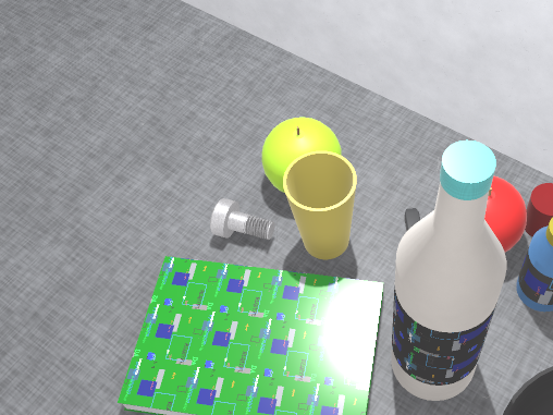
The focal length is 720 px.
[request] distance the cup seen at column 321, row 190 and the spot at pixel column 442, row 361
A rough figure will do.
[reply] 0.22 meters.
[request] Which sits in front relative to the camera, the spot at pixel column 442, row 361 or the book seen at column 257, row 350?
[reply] The spot at pixel column 442, row 361.
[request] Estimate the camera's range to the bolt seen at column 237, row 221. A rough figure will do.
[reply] 0.72 meters.
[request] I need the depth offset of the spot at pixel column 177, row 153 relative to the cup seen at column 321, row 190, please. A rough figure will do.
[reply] 0.11 meters.
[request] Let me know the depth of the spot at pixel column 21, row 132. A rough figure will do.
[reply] 0.85 meters.
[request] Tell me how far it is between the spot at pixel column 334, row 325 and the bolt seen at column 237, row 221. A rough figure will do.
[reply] 0.15 meters.
